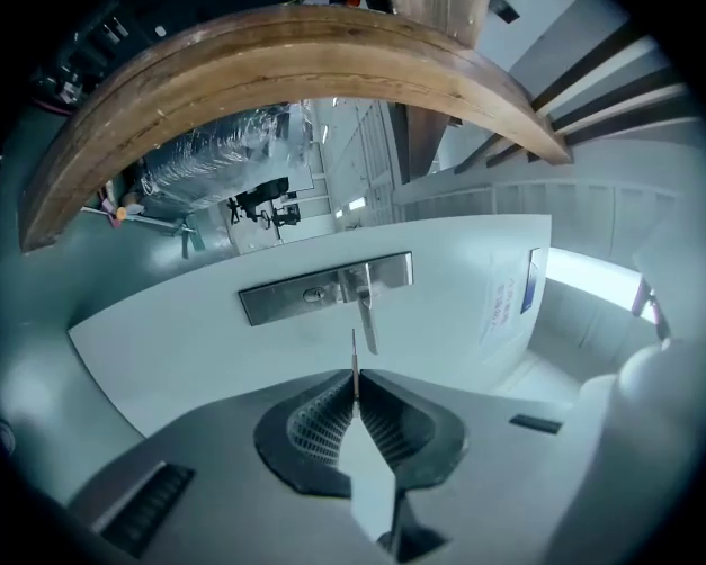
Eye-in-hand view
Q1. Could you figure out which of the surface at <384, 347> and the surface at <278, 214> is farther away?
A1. The surface at <278, 214>

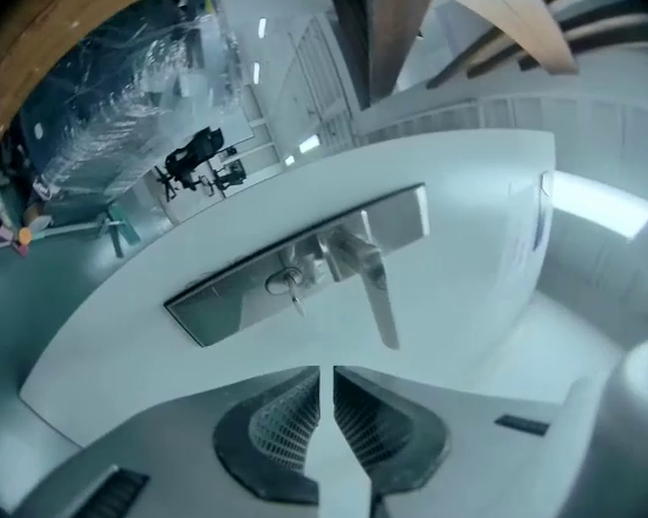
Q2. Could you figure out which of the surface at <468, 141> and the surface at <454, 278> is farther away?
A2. The surface at <454, 278>

